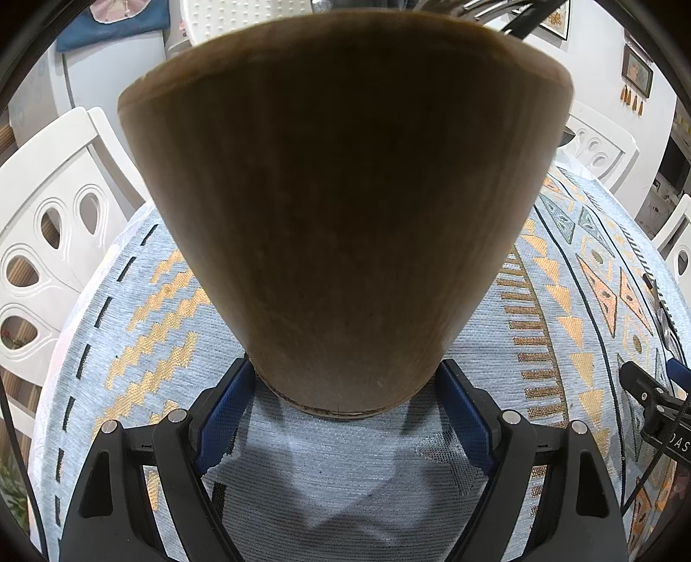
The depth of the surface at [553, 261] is 0.16 m.
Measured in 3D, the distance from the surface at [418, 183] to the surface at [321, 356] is 0.05 m.
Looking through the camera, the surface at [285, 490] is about 0.08 m away.
